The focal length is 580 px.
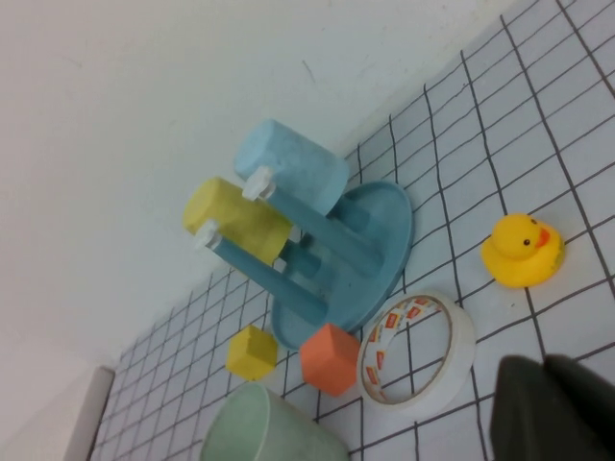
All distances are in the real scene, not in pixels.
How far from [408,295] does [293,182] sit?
0.115 meters

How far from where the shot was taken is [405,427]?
0.330 m

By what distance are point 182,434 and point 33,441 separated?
0.409 m

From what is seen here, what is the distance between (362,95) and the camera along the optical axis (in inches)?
20.71

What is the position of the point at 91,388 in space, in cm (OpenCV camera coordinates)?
(-26.6, 19.3, 74.9)

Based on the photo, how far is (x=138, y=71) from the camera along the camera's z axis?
0.514 metres

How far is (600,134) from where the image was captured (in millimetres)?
332

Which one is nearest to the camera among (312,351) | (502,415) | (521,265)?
(502,415)

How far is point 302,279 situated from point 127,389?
30.5 centimetres

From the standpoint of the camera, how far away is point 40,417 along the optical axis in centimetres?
84.5

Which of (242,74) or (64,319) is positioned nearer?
(242,74)

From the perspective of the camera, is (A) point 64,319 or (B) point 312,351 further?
(A) point 64,319

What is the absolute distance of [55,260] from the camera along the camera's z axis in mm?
663

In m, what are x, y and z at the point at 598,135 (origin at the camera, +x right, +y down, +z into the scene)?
(0.170, -0.058, 0.334)

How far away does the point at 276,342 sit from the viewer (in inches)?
18.75

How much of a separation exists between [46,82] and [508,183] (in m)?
0.402

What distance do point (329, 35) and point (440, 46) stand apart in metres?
0.095

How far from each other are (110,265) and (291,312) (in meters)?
0.284

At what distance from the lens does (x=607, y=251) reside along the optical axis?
0.952 ft

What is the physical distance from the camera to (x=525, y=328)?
304mm

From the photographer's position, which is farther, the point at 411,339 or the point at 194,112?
the point at 194,112

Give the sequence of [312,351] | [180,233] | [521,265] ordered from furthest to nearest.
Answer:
[180,233] → [312,351] → [521,265]

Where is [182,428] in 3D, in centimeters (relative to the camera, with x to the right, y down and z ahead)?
(-10.6, 17.2, 52.5)
